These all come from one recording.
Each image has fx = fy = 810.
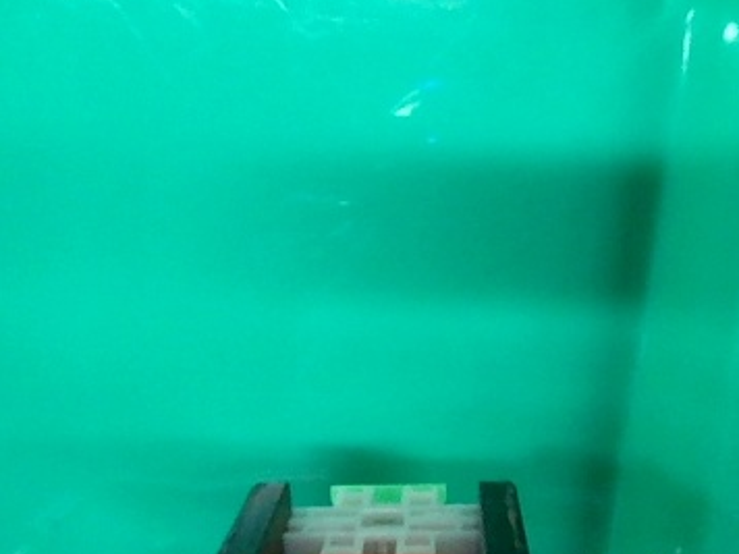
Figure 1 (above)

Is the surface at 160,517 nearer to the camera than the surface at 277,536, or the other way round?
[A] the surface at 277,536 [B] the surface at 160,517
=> A
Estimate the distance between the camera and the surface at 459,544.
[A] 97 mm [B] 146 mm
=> B
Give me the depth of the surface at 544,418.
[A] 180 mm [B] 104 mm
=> A
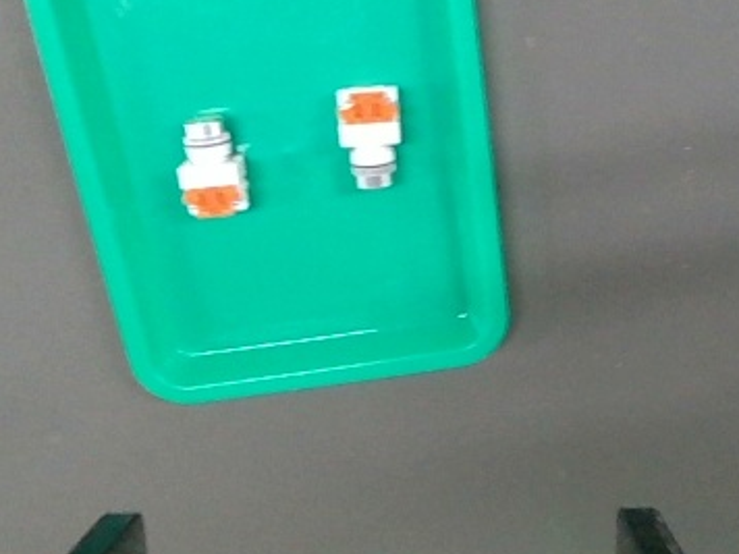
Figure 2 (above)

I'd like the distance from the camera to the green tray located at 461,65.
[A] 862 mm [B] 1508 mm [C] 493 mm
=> C
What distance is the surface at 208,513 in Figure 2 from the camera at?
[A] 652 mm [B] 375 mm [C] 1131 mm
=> A
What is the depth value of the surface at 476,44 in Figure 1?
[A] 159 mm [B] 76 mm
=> A
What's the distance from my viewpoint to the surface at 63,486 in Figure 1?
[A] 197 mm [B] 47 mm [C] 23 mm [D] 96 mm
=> A
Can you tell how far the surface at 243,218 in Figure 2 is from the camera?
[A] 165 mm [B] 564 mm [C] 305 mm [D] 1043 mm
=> B
